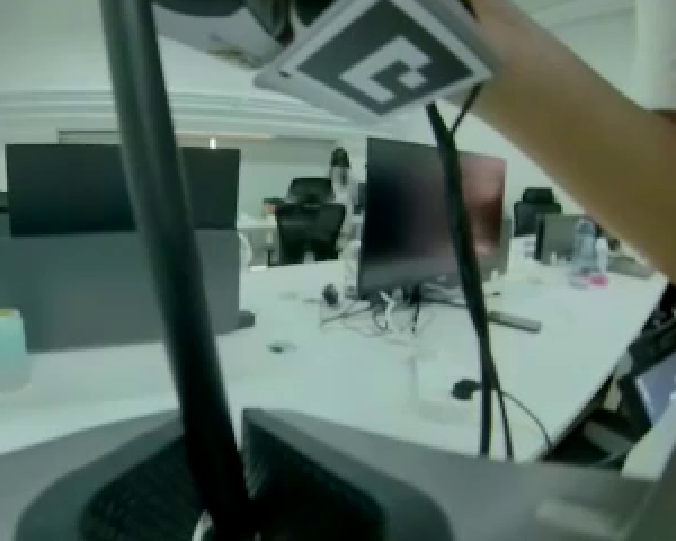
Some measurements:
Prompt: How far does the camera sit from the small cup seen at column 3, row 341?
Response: About 37 cm.

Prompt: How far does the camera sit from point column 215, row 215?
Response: About 91 cm.

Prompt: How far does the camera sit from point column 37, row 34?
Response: About 196 cm.

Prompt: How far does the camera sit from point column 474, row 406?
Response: About 56 cm.

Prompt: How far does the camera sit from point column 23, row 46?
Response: About 191 cm.

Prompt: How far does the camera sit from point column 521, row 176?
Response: About 388 cm.

